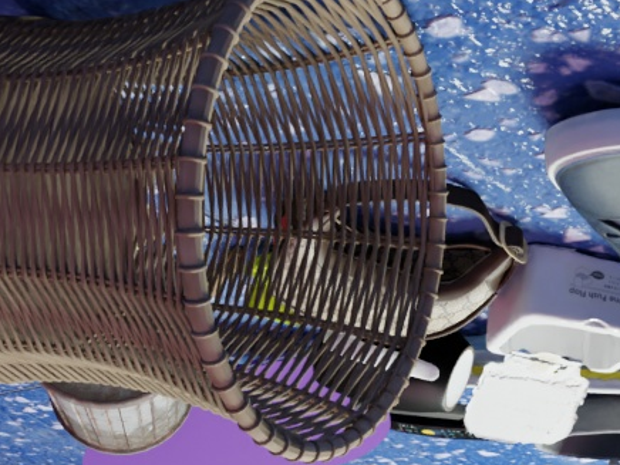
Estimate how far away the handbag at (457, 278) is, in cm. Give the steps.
Endpoints: (317, 219), (485, 306)
Actual size ≈ 12.3 cm
Apparent size = √((485 − 317)² + (306 − 219)²) = 189 px
Focal length ≈ 1300 px
Distance = focal length × actual size / apparent size = 1300 × 12.3 / 189 = 84.6 cm
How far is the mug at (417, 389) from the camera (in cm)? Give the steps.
Endpoints: (315, 377), (473, 361)
Actual size ≈ 11.5 cm
Apparent size = √((473 − 315)² + (377 − 361)²) = 159 px
Distance = focal length × actual size / apparent size = 1300 × 11.5 / 159 = 94.0 cm
